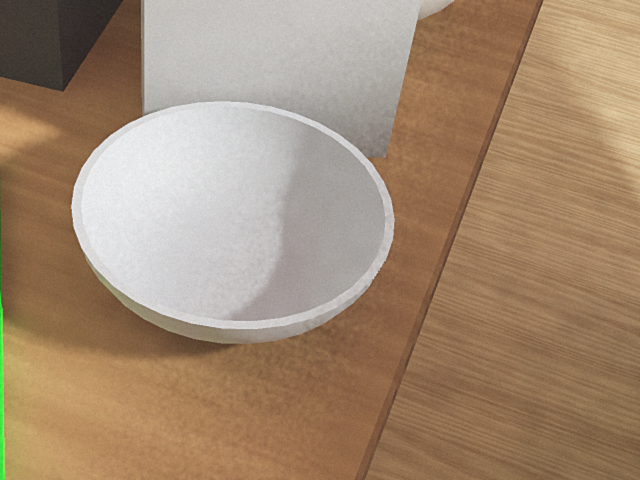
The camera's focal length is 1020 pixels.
Query: Camera distance of the bowl @ (232,221) (centimeters)? No need to be exact. Reply in plain English.
Result: The estimated depth of the bowl @ (232,221) from the camera is 37 cm.
Query: Which one is less deep in the scene, the spot at (249,132) or the spot at (263,337)? Reply in plain English.
Result: Between the spot at (263,337) and the spot at (249,132), the nearer to the camera turns out to be the spot at (263,337).
Query: how far between the spot at (390,20) and the bowl @ (232,221)
Answer in centimeters. No need to be exact. Reply in plain English.
Result: Measured in 3D, the distance from the spot at (390,20) to the bowl @ (232,221) is 9 cm.
